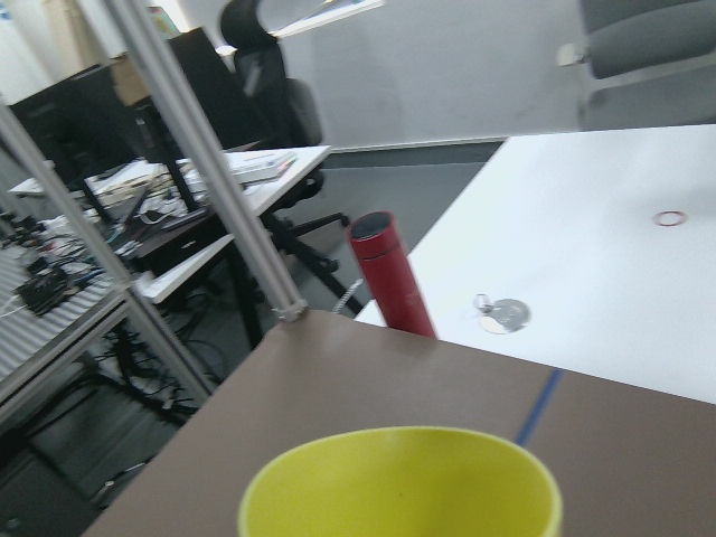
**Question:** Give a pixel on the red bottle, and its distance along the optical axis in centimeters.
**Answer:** (393, 274), 61.7 cm

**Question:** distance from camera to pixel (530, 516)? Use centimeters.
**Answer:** approximately 13.2 cm

